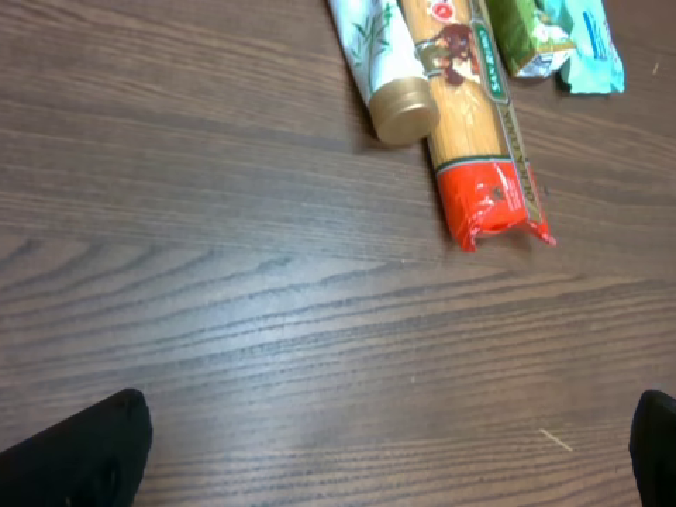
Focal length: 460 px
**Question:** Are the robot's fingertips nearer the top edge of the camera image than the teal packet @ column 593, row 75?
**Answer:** no

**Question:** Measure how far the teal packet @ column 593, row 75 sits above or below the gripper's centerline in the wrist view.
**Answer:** up by 35 millimetres

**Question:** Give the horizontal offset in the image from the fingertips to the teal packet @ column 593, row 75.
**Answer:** right by 201 millimetres

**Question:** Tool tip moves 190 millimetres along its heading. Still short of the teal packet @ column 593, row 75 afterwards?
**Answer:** yes

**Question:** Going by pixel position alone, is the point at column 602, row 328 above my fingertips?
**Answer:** yes

